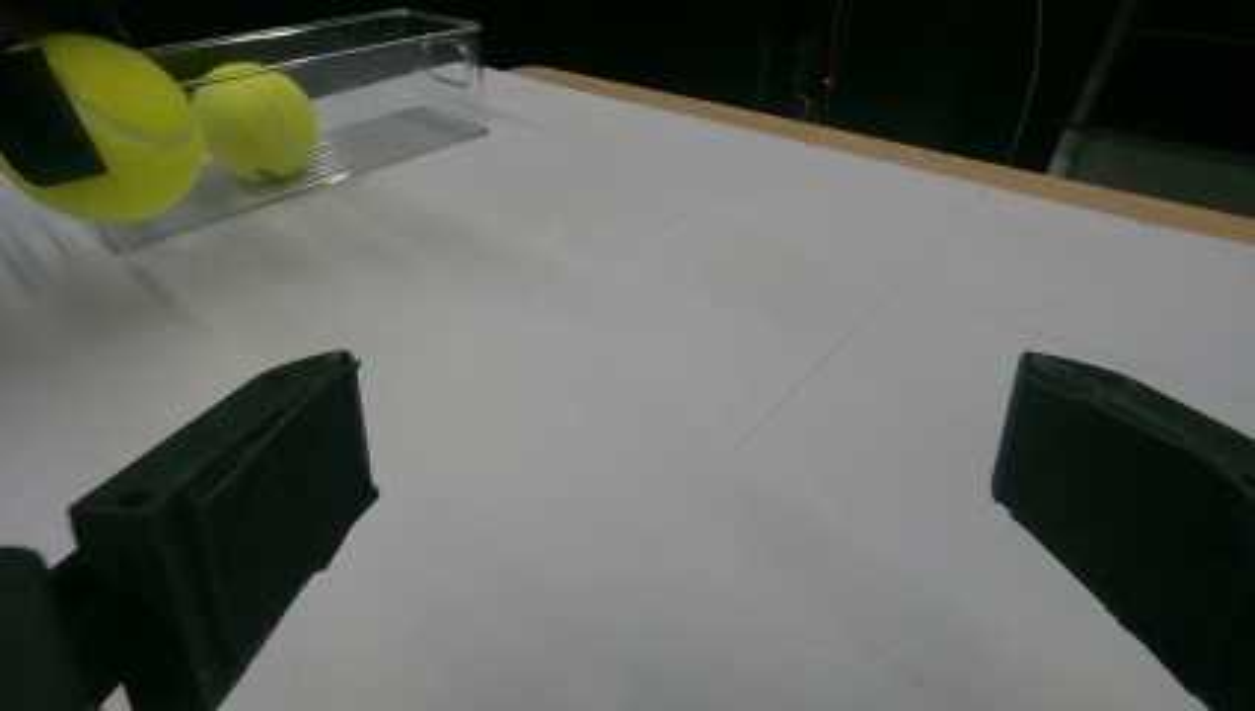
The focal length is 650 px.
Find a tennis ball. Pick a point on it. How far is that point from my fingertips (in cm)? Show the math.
Where the fingertips would meet: pixel (677, 392), depth ≈ 11.2 cm
Tennis ball: pixel (128, 99), depth ≈ 22.5 cm
Ahead = object depth − fingertip depth = 22.5 − 11.2 = 11.3 cm
Right of the fingertips ≈ -18.4 cm
Down from the fingertips ≈ -9.7 cm
Straight-line distance = √(ahead² + right² + down²) = √(11.3² + (-18.4)² + (-9.7)²) = 23.7 cm
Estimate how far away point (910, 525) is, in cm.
18.9
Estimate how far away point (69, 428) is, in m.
0.225
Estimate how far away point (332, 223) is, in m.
0.355
